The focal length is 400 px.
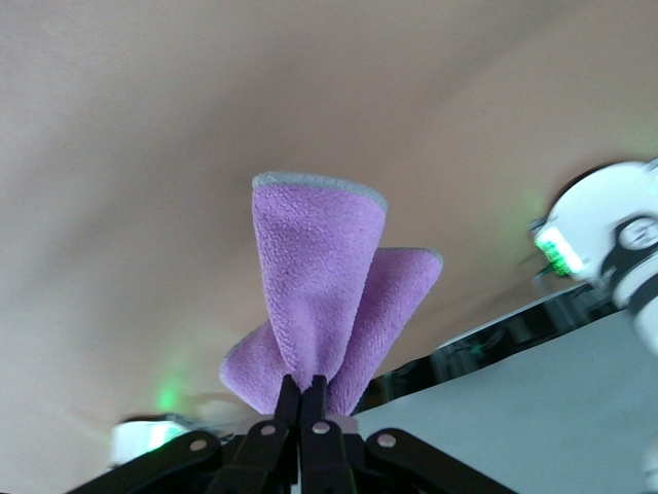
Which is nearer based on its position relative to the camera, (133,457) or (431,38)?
(431,38)

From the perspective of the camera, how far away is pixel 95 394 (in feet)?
2.787

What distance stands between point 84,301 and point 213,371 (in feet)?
0.943

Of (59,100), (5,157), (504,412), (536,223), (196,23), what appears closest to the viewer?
(196,23)

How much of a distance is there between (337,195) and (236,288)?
0.516m

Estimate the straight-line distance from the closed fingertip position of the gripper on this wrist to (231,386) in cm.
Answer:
4.6

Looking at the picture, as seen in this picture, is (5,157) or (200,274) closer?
(5,157)

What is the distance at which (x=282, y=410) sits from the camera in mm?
130

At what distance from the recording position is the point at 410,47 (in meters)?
0.406

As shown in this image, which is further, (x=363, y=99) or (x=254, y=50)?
(x=363, y=99)

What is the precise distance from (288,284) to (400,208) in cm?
41.6

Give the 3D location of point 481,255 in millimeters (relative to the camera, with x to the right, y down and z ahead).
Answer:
(237, 11, 628)

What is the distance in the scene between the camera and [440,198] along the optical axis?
1.784 ft

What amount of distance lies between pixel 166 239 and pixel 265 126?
0.752 ft

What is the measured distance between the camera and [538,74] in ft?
1.423

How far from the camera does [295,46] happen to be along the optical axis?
0.399 metres

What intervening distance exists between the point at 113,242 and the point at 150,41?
0.948 feet

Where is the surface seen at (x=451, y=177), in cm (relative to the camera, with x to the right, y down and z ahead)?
(15.8, -9.3, 52.2)

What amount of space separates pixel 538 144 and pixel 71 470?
1.435 metres

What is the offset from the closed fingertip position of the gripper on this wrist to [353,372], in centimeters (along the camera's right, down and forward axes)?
(2.0, -0.8, 0.4)

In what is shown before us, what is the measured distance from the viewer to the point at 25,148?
1.482 ft

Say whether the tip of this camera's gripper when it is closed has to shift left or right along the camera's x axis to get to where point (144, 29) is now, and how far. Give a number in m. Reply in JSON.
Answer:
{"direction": "left", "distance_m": 0.169}

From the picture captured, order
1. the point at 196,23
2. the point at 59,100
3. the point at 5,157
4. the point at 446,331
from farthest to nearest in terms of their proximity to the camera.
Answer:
1. the point at 446,331
2. the point at 5,157
3. the point at 59,100
4. the point at 196,23

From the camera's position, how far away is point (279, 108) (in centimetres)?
44.2

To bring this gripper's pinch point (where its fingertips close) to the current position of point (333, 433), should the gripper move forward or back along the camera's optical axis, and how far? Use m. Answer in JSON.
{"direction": "back", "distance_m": 0.050}

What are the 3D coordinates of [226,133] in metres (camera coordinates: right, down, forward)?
(-0.121, -0.133, 0.458)

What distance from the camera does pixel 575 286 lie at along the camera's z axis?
0.704 metres
